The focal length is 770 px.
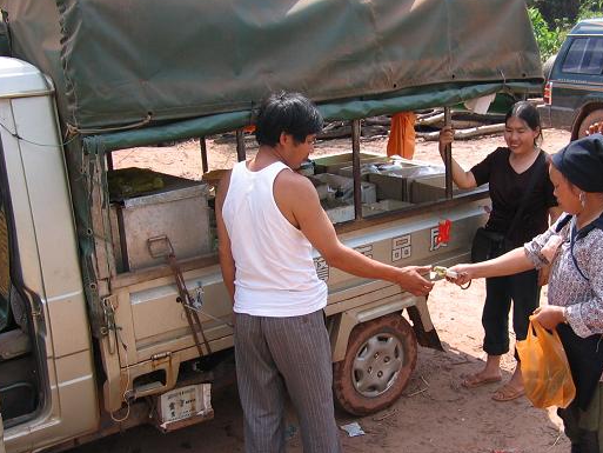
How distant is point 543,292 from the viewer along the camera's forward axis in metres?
6.87

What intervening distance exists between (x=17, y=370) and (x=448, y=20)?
2979 millimetres

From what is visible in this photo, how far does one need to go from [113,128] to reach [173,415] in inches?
57.9

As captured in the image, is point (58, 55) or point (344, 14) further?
point (344, 14)

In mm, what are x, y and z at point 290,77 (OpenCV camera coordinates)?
(-50, -742, 3849)

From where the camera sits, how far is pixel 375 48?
4.16 metres

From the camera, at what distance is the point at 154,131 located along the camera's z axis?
3.52 metres

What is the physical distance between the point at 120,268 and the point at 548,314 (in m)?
1.95

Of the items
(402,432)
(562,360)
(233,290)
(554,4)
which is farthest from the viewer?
(554,4)

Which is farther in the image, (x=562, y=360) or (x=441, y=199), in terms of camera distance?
(x=441, y=199)

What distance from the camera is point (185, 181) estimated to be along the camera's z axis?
410 cm

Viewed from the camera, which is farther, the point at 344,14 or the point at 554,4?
the point at 554,4

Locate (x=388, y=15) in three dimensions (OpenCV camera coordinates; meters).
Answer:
(0.48, -1.16, 4.24)

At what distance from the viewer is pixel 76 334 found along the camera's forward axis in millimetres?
3544

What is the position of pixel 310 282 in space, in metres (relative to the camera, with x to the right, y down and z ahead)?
(0.04, 0.26, 3.56)

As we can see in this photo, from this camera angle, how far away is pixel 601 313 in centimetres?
296

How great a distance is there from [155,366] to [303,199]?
113 centimetres

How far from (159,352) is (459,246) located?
83.8 inches

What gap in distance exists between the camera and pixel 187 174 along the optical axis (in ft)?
33.8

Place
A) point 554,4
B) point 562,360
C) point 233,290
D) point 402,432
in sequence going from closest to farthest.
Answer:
point 562,360 → point 233,290 → point 402,432 → point 554,4

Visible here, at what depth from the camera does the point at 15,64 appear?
3.49 meters

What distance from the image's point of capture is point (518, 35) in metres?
4.82

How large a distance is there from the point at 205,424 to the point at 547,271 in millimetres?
2301
